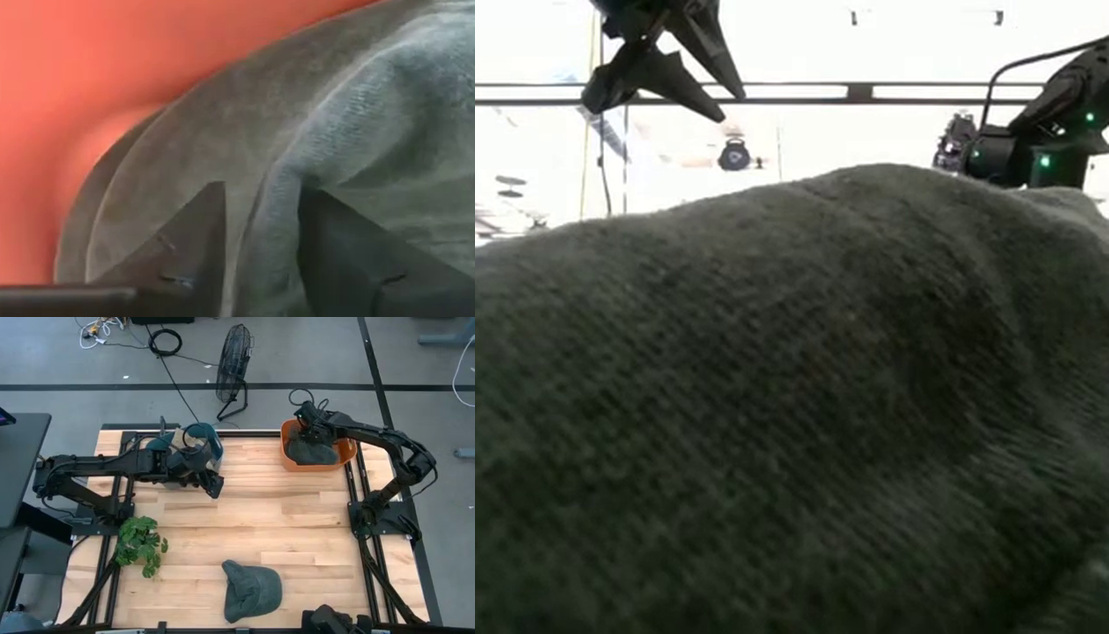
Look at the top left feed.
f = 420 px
(1) sideways offset the orange basket at (9, 88) vs gripper
A: left: 8.1 cm
B: right: 8.1 cm
Solution: A
(2) Say how the jaws should travel, in their own frame, to arrive at the hat at (430, 88).
A: left: 3.8 cm, up: 3.1 cm, back: 0.3 cm
B: right: 3.8 cm, up: 3.1 cm, back: 0.3 cm
C: left: 3.8 cm, down: 3.1 cm, back: 0.3 cm
D: right: 3.8 cm, down: 3.1 cm, back: 0.3 cm
Solution: B
(3) How far forward along the approach axis does the orange basket at (9, 88) sit relative to the gripper's fingertips?
A: 3.7 cm
B: 2.2 cm
Solution: A
